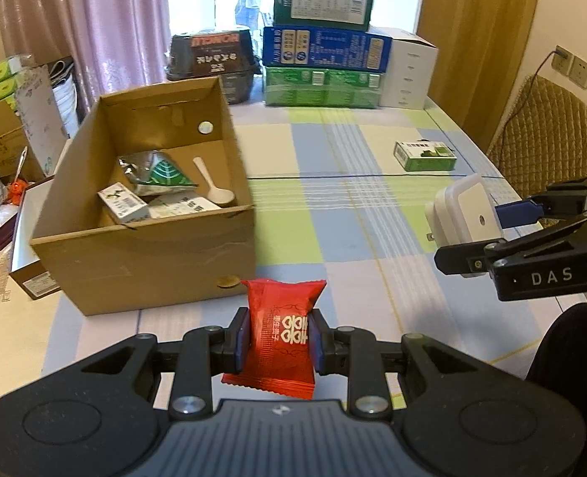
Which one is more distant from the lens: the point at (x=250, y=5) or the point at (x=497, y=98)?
The point at (x=250, y=5)
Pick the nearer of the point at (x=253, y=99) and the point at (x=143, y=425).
The point at (x=143, y=425)
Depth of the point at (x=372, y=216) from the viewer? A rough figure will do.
Approx. 445 mm
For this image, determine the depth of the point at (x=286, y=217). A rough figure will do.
Approx. 429 mm
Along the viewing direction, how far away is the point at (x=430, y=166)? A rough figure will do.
Approx. 529 mm
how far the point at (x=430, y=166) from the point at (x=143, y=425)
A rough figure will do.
Approx. 583 mm
